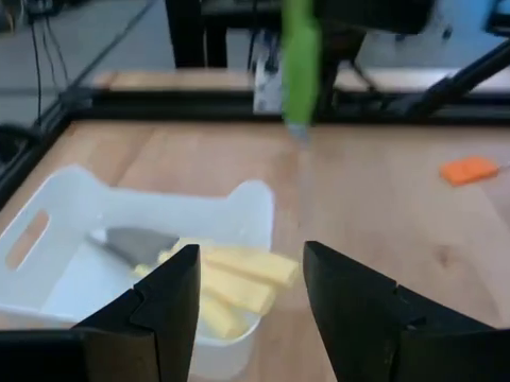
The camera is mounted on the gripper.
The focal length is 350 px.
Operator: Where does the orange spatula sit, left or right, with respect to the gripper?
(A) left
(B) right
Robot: (B)
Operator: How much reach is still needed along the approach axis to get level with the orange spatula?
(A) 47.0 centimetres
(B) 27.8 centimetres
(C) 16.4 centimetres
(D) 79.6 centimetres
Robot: (B)
